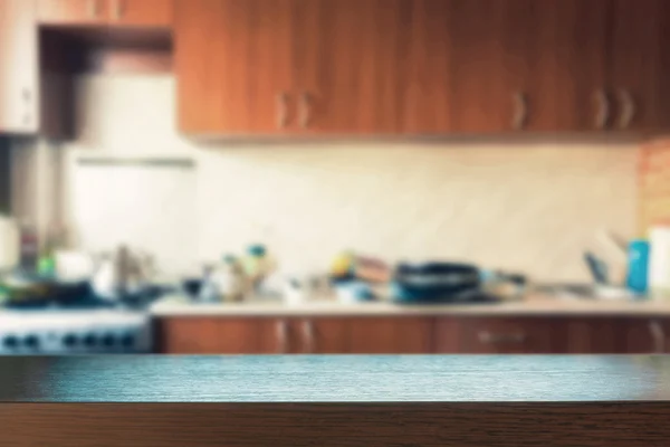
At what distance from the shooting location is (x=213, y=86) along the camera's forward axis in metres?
2.56

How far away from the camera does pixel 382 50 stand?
2568 mm

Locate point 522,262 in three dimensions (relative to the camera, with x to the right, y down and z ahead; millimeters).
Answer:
(882, 182, 2910)

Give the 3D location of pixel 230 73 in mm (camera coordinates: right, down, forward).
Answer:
(-433, -623, 2561)

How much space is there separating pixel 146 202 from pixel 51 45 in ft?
2.61

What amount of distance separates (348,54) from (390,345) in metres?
1.20

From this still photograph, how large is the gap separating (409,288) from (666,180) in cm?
129

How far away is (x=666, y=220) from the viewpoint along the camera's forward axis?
8.93 feet

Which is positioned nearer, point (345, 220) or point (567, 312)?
point (567, 312)

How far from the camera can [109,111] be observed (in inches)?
114

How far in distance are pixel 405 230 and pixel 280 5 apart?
45.2 inches

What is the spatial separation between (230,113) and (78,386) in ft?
6.67

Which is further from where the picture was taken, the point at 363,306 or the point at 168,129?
the point at 168,129

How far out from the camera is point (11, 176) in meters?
2.88

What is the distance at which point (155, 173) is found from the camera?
2.90m

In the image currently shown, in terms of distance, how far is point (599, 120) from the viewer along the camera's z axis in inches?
101

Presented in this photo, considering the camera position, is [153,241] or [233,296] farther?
[153,241]

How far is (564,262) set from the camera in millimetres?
2908

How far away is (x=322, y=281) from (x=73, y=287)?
106 cm

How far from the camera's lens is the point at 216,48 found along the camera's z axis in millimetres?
2555

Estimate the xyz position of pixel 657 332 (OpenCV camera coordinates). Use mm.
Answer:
(1204, 407, 2307)
